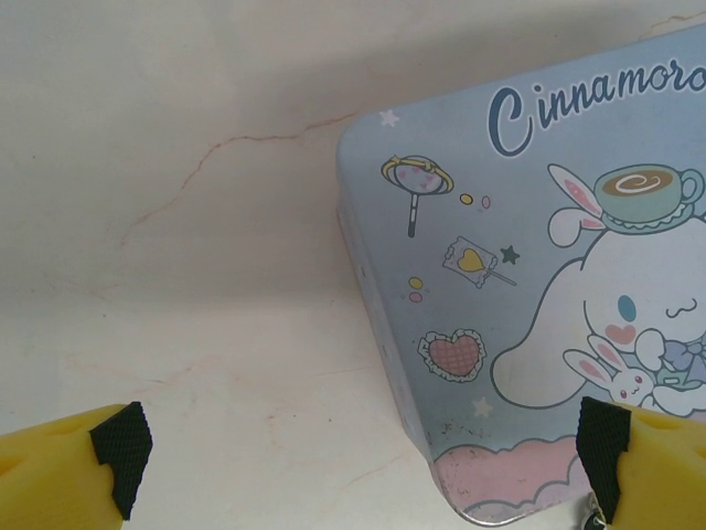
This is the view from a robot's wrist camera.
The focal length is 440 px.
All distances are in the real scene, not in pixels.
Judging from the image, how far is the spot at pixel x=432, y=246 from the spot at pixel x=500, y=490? Roughly 3 inches in a straight line.
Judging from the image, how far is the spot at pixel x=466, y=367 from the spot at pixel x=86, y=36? Roughly 9 inches in a straight line.
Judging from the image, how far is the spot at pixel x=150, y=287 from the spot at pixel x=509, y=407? Roughly 6 inches in a straight line.
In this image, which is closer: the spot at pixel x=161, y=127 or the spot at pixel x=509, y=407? The spot at pixel x=509, y=407 is the nearer one.
